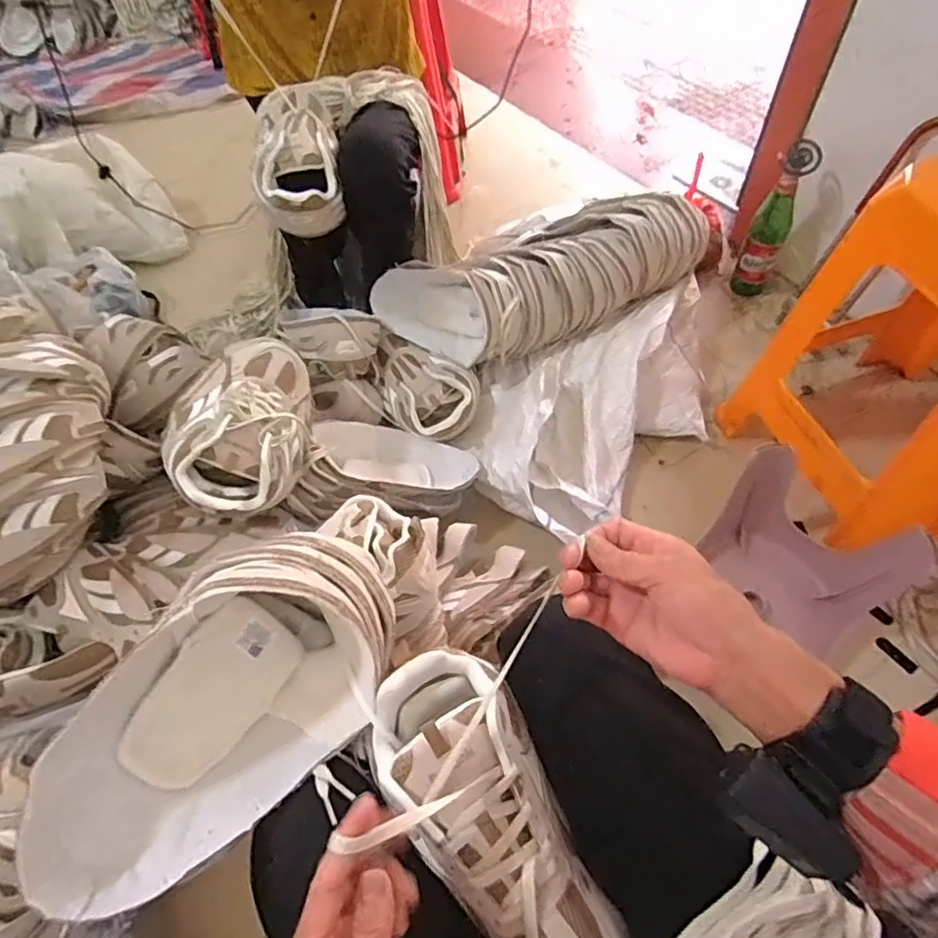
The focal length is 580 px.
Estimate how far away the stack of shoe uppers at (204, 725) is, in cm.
42.1
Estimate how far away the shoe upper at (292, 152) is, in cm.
91.1
